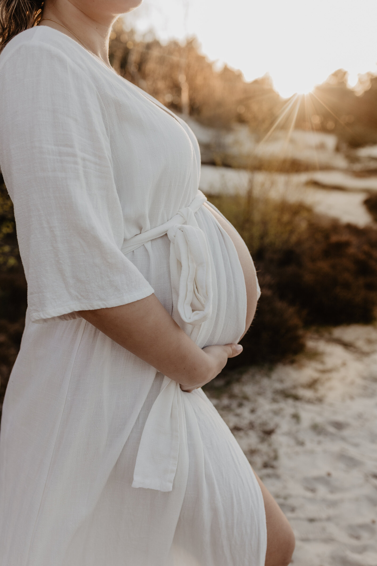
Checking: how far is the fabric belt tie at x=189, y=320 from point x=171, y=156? 26.8cm
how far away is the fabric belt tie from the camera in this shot 76.5cm
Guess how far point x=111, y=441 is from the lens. 77.4cm
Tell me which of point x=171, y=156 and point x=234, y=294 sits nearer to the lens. Point x=171, y=156
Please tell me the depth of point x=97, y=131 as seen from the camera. 68.9cm
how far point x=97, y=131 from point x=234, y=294 41.0cm
